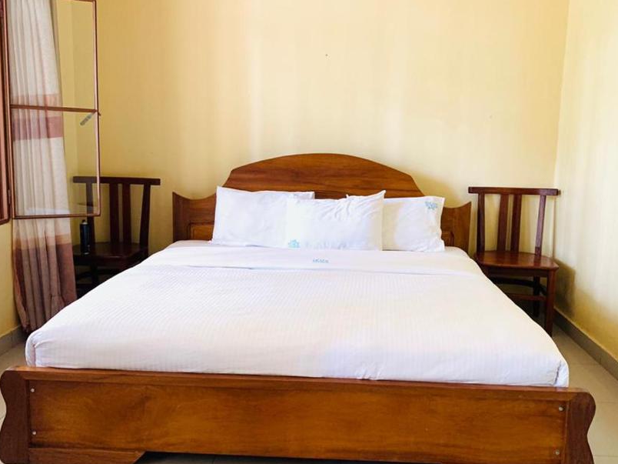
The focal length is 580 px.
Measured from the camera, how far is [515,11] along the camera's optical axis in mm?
3737

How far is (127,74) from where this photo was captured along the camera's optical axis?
3.94 metres

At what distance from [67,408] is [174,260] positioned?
3.78 feet

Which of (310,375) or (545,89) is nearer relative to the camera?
(310,375)

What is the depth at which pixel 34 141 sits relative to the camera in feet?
11.0

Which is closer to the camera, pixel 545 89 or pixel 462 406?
pixel 462 406

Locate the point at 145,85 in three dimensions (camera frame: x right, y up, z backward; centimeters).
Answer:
(-109, 98, -395)

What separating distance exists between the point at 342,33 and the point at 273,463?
273cm

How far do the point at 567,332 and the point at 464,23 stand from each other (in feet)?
6.94

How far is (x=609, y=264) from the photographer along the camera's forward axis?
314 cm

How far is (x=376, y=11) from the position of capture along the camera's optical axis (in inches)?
149

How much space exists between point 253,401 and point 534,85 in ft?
9.42

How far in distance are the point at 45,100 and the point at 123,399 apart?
78.5 inches

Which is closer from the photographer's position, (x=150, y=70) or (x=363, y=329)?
(x=363, y=329)

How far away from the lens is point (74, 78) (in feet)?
12.3

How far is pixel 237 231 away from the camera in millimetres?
3640

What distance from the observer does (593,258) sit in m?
3.34

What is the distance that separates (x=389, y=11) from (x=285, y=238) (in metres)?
1.65

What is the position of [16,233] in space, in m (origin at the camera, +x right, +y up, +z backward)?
(-1.63, -0.01, -3.34)

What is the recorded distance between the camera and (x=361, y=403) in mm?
2098

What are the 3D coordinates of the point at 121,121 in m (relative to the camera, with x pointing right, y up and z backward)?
(-1.27, 0.75, -4.00)
